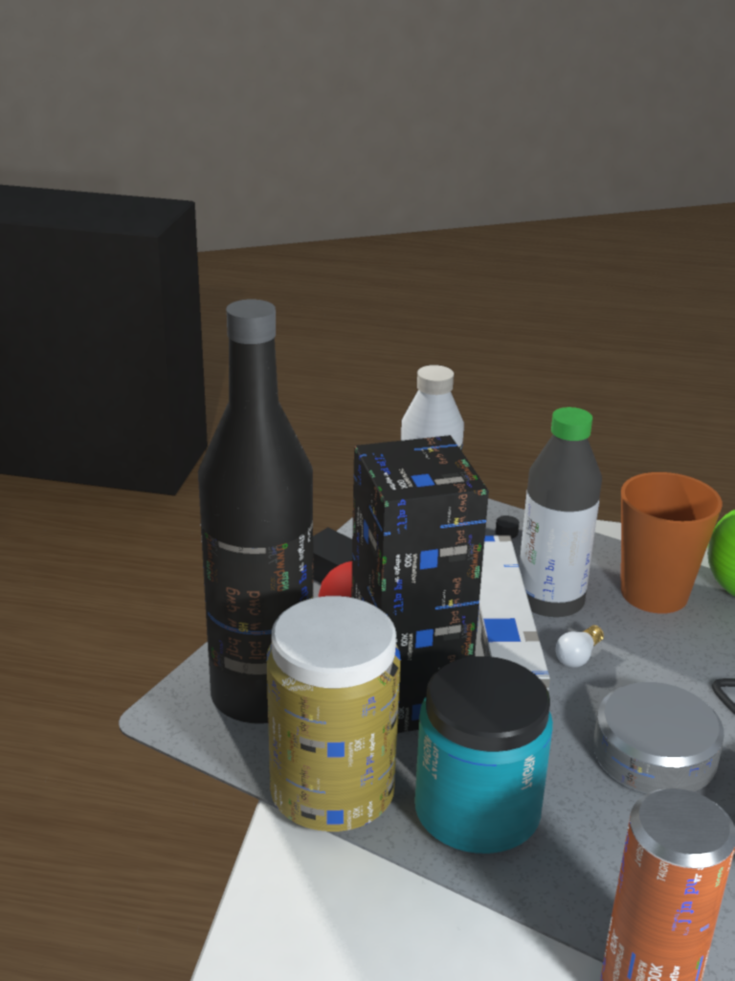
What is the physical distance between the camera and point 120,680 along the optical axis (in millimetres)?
1874

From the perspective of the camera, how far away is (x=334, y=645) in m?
0.731

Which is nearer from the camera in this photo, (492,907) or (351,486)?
(492,907)

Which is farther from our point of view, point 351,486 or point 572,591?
point 351,486

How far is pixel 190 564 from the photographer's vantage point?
2149 millimetres

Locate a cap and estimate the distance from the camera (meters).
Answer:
(507, 526), 1.079 meters

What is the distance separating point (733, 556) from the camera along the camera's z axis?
974 mm

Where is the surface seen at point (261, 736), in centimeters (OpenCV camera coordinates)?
(-7.5, 17.3, 85.7)

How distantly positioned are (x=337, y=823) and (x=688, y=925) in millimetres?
238

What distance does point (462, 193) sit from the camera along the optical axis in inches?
145.93

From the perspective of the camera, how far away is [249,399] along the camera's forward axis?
0.761 meters

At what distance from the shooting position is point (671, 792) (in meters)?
0.632

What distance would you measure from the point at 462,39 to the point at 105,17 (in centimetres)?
100.7

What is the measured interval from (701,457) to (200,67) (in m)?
1.731

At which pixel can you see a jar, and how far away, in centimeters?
[482, 754], 72.4 centimeters

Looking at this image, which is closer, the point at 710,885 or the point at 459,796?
the point at 710,885

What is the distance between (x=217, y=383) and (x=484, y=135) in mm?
1372

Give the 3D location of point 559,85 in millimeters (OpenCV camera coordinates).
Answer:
(574, -1210, 3635)

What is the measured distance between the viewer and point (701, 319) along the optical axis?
3169 mm
